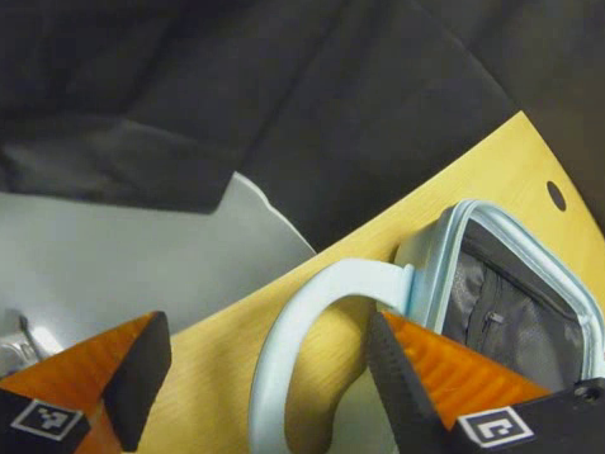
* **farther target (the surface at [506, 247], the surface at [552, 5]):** The surface at [552, 5]
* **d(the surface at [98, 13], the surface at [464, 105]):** 643 millimeters
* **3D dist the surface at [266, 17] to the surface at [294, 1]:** 57 millimeters
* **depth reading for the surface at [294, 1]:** 581 millimeters
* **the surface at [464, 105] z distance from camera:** 681 millimeters
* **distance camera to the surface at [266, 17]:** 596 millimeters
